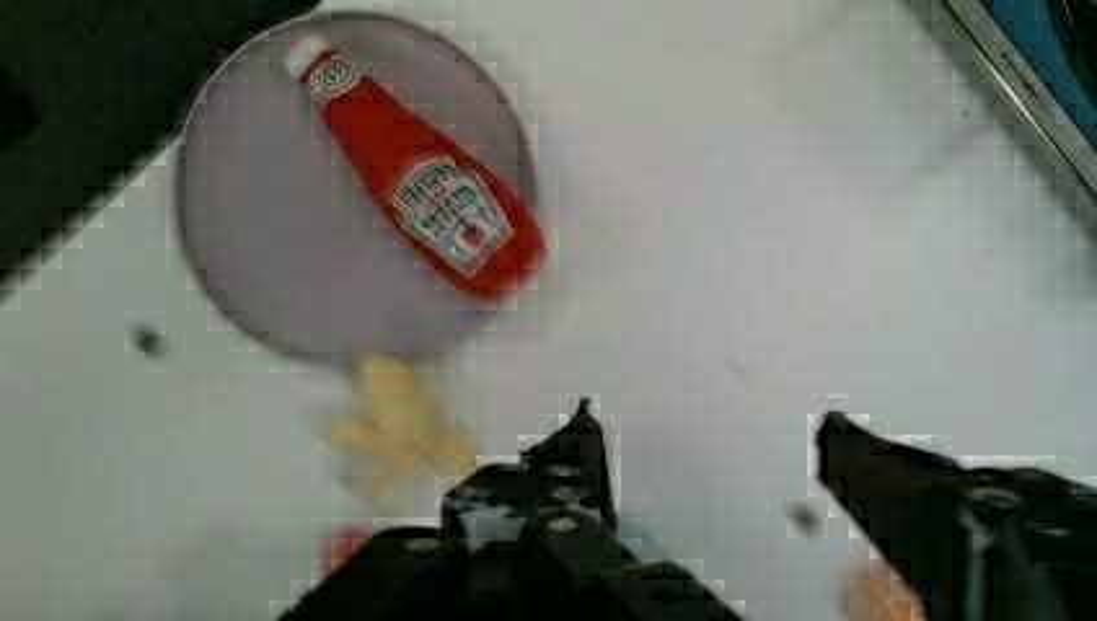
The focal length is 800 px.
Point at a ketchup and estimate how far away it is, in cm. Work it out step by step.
Position in the image: (420, 195)
Edge pixels: (292, 49), (524, 281)
Span in the image = sqrt((524 - 292)^2 + (281 - 49)^2) = 328 px
Physical span ≈ 22.4 cm
Distance from the camera = focal length * physical span / span in the image = 800 * 22.4 / 328 = 54.6 cm
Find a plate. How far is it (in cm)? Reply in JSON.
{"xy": [260, 247], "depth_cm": 54.4}
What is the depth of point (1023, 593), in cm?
10.5
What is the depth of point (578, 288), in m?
0.554
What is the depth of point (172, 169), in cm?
55.1
